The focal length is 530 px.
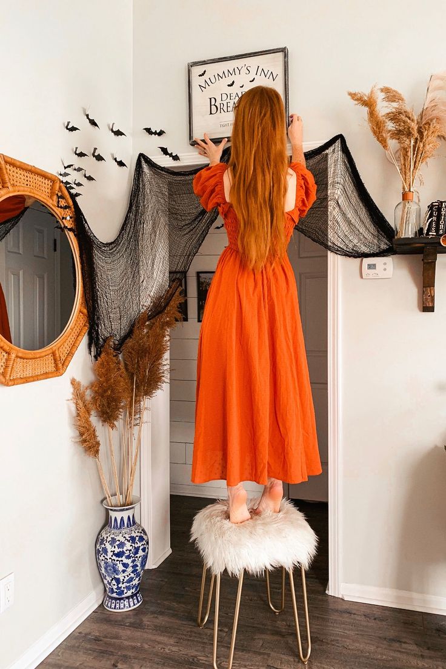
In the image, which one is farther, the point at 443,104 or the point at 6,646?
the point at 443,104

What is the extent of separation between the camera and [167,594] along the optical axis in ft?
8.31

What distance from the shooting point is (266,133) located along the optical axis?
1.88 metres

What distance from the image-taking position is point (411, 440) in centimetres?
243

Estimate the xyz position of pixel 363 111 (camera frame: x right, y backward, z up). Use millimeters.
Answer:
(648, -2430, 1028)

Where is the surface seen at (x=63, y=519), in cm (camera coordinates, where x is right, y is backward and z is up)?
(-67, -222, -78)

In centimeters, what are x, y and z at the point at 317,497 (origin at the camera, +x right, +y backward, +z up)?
(67, -374, -115)

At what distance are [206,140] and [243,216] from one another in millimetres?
606

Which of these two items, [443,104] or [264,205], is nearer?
[264,205]

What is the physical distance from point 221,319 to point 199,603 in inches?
52.9

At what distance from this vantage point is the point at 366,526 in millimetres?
2486

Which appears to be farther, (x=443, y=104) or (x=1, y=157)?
(x=443, y=104)

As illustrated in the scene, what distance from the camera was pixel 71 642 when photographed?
7.07 ft

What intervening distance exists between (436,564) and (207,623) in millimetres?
1059

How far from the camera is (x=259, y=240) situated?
6.24 ft

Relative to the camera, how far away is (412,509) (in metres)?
2.43

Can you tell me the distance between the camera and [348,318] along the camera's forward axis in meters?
2.50

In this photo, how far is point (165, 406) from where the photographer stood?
2936 millimetres

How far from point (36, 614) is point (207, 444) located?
0.94 meters

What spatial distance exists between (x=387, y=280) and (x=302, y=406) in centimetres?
80

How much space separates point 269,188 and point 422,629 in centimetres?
193
